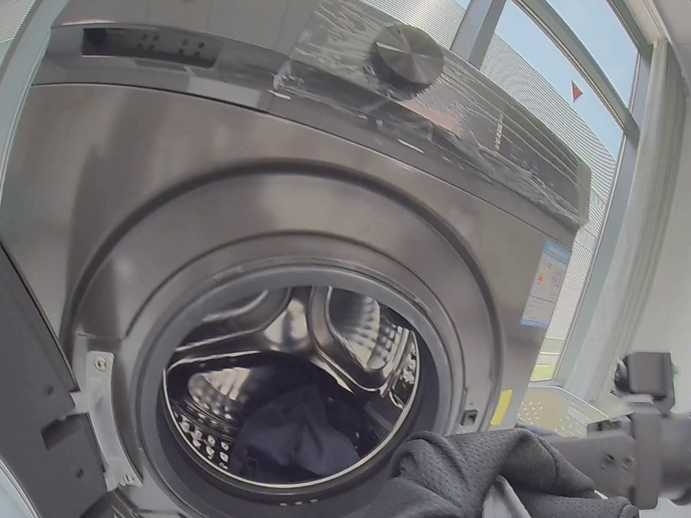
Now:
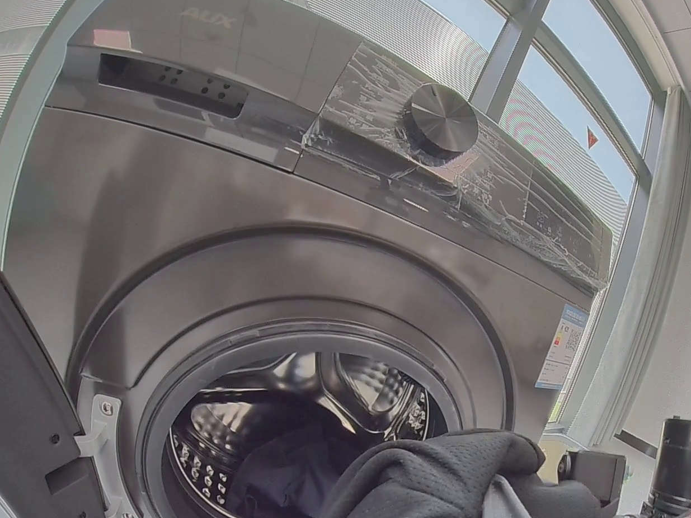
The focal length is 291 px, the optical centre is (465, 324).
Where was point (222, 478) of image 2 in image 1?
[224, 447]
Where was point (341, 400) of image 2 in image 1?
[335, 359]
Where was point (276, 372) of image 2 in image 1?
[269, 334]
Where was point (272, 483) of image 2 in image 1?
[272, 443]
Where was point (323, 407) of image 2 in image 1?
[318, 367]
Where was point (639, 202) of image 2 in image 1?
[627, 156]
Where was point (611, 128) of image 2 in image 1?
[596, 81]
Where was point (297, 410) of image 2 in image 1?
[293, 372]
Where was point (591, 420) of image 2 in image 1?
[588, 372]
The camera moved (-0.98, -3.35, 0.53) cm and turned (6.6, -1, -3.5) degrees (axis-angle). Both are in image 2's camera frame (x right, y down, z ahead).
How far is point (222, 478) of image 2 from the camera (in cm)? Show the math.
Same point in image 1: (224, 447)
Lens distortion: too large to triangulate
Depth by eye ≈ 38.6 cm
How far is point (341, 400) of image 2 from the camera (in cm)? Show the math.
Same point in image 1: (335, 359)
Lens distortion: too large to triangulate
Depth by eye ≈ 51.4 cm
